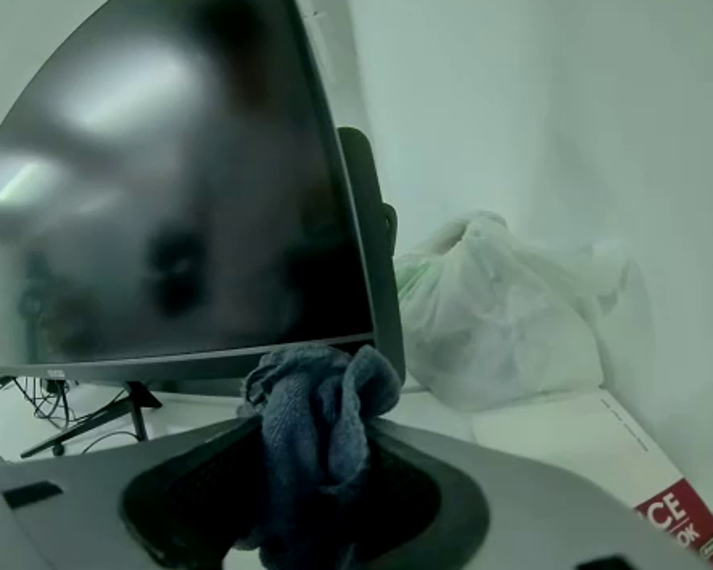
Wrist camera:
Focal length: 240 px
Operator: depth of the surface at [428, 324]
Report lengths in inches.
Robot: about 9.4 in
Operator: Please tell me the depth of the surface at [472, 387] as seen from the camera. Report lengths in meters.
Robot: about 0.200 m
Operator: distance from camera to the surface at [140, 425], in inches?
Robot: about 7.1 in
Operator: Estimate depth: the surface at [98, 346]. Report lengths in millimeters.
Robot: about 116 mm
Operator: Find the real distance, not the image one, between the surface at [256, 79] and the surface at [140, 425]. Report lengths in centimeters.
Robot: about 33.8 cm
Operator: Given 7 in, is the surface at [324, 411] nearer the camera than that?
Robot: yes
